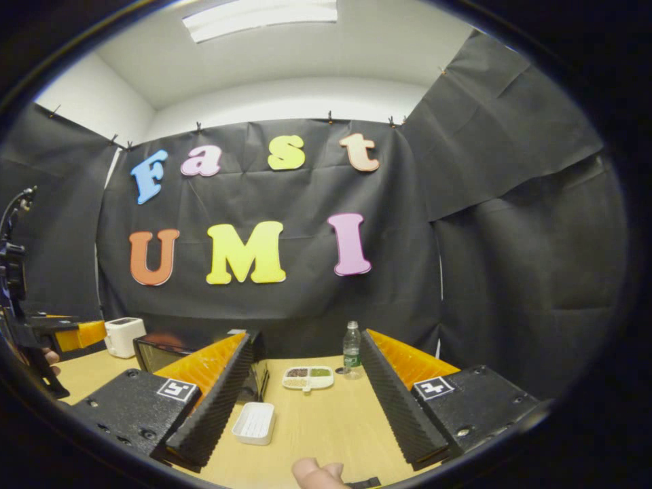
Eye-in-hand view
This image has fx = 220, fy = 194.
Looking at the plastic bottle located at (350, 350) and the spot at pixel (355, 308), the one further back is the spot at pixel (355, 308).
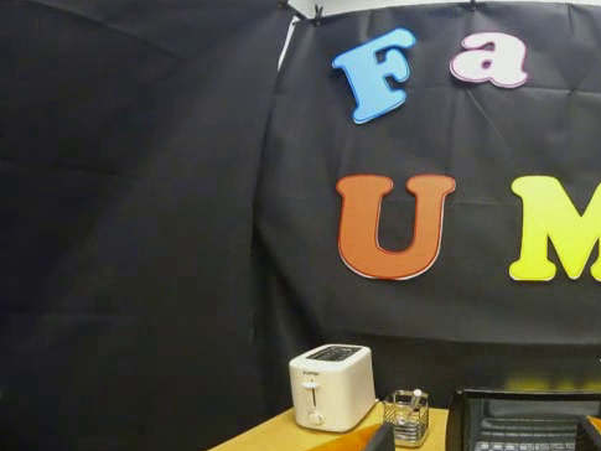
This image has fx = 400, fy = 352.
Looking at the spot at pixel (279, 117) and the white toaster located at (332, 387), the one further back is the spot at pixel (279, 117).
